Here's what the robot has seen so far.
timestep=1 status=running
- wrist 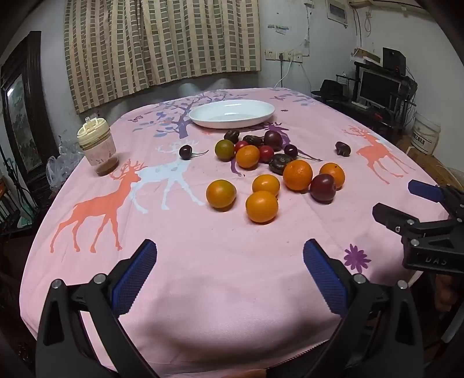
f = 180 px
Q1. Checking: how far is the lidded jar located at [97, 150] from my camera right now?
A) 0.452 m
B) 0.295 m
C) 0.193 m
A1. B

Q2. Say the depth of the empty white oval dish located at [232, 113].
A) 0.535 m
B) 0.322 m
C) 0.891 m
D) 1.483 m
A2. A

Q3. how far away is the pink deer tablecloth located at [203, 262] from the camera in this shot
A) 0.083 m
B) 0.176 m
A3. B

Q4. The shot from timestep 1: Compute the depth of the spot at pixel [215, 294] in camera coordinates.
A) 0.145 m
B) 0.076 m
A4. A

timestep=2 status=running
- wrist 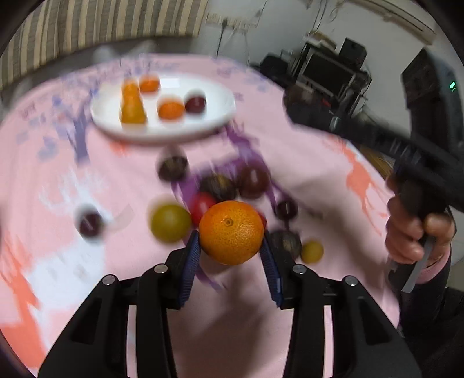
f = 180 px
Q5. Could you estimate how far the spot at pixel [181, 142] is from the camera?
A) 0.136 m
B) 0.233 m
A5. B

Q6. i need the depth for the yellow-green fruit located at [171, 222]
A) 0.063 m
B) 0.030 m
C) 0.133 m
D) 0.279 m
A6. C

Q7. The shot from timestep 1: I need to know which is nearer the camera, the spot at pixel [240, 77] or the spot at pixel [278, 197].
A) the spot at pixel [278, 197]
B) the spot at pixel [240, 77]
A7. A

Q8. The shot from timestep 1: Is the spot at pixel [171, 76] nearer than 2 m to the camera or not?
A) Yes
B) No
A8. A

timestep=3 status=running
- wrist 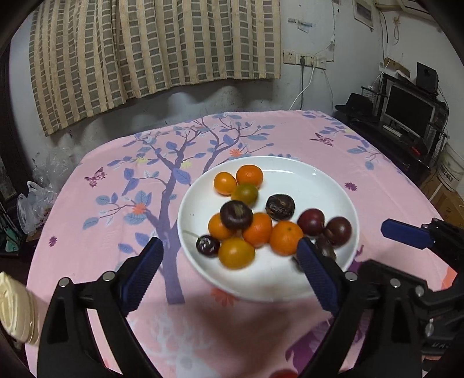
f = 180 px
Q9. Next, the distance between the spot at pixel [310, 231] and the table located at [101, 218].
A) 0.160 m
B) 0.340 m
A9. B

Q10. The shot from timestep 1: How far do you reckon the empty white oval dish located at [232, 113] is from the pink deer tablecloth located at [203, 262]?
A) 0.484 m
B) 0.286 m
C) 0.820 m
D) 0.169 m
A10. A

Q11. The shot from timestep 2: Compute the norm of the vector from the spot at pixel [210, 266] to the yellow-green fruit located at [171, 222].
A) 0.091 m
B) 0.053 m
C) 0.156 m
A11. B

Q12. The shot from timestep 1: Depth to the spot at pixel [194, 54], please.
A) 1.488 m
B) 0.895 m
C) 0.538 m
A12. B

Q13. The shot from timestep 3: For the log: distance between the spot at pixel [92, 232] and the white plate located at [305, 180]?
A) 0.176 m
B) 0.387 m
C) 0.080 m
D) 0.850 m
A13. B

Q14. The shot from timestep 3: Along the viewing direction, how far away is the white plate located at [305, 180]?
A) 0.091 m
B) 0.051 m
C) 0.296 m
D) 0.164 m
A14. C

